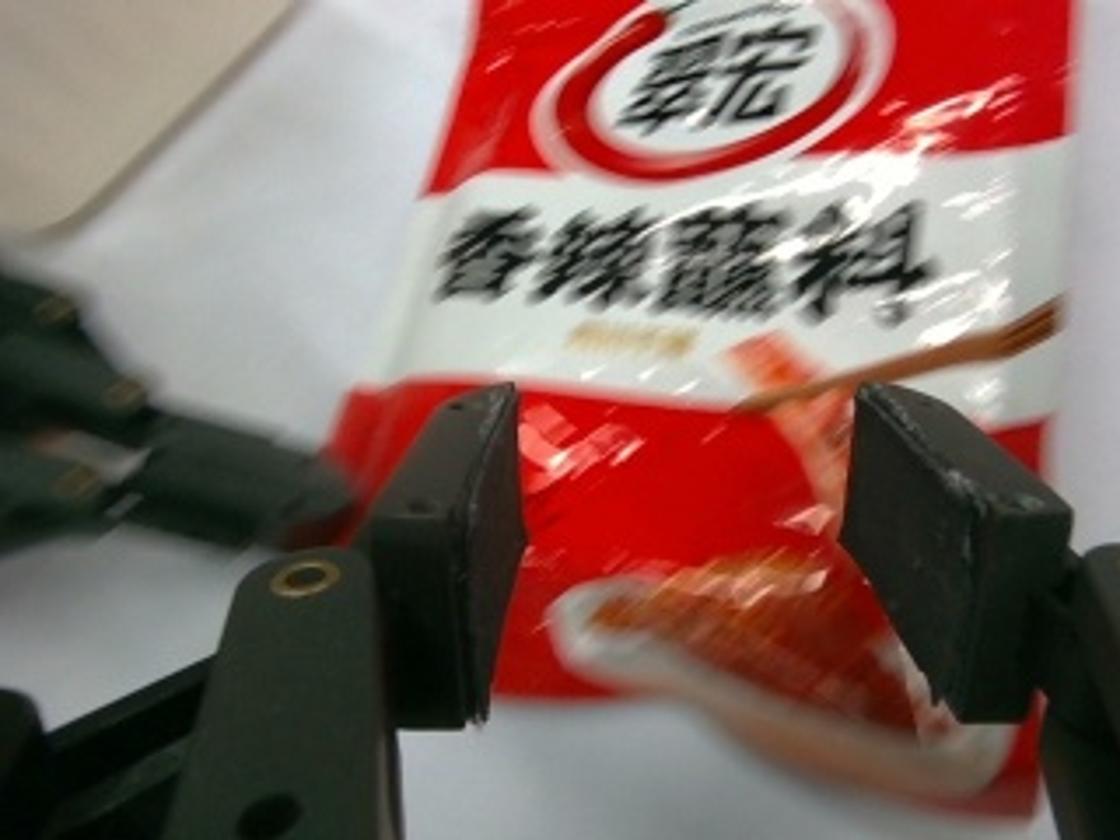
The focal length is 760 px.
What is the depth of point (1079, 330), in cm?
16.1
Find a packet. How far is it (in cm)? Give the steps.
Location: (740, 225)
Opposite edges: (369, 371), (1050, 409)
Apparent size = √((1050 - 369)² + (409 - 371)²) = 682 px
Real size ≈ 15.5 cm
Distance from the camera = focal length × real size / apparent size = 760 × 15.5 / 682 = 17.3 cm
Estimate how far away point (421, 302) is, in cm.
19.2
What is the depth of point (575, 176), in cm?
19.3
